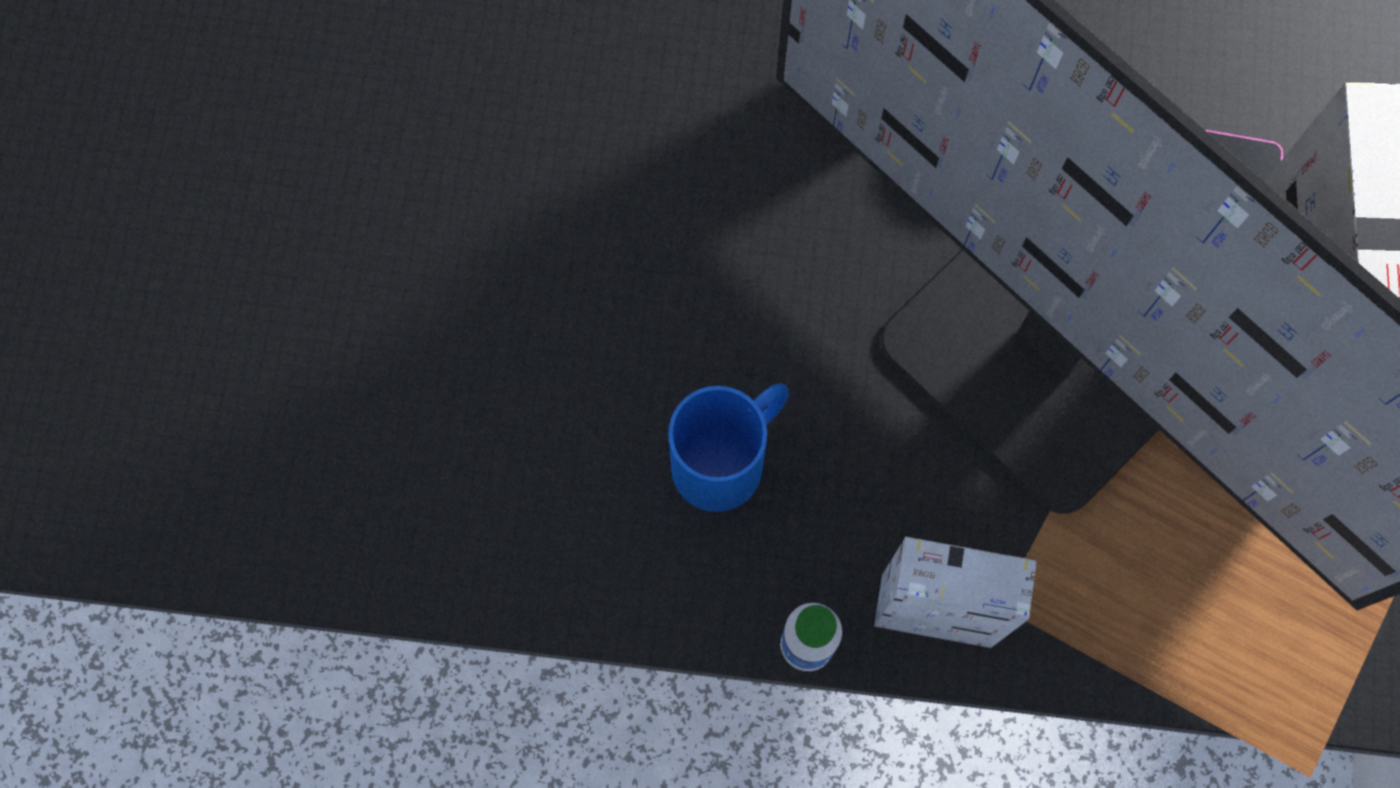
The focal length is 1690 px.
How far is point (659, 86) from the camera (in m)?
1.467
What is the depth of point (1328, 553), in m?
1.212
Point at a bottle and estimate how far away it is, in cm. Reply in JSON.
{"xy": [810, 636], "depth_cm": 122.9}
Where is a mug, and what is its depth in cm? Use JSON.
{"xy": [721, 444], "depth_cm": 137.7}
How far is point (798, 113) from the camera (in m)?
1.460
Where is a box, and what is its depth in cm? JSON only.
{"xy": [955, 592], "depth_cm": 118.3}
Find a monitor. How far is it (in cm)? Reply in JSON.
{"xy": [1114, 275], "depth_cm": 115.0}
